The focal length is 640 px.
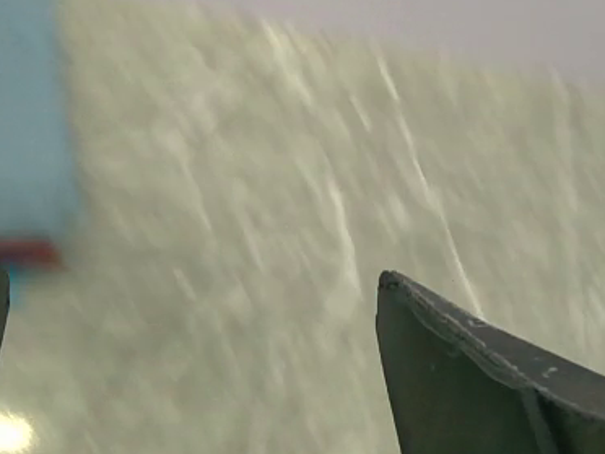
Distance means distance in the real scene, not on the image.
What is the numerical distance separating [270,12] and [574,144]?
0.365 metres

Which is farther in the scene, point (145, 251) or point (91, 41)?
point (91, 41)

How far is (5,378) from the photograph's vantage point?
1.305 feet

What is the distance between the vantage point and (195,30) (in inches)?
22.68

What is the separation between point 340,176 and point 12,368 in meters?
0.319

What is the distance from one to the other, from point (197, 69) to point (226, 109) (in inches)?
1.85

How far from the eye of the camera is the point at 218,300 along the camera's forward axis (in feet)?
1.589

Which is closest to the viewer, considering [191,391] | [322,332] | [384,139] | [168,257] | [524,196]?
[191,391]

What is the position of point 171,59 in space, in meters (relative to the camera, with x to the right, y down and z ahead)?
(-0.116, -0.149, 0.551)

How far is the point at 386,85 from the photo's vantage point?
2.130ft

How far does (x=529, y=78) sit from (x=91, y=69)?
1.608ft

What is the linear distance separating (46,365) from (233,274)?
15.6cm

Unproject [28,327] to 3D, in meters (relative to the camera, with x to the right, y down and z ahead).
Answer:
(-0.187, 0.069, 0.416)

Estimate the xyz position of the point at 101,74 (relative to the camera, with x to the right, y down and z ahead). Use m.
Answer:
(-0.169, -0.129, 0.515)

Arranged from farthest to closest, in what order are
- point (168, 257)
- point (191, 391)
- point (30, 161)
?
point (168, 257) → point (191, 391) → point (30, 161)

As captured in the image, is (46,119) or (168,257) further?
(168,257)

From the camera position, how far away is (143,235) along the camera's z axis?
478 millimetres

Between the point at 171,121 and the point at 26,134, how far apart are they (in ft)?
0.532

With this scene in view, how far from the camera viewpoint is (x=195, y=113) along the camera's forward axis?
540mm

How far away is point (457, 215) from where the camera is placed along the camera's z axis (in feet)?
2.036

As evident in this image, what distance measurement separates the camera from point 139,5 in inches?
22.03

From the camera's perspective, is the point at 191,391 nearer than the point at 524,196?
Yes

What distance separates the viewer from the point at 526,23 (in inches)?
27.03
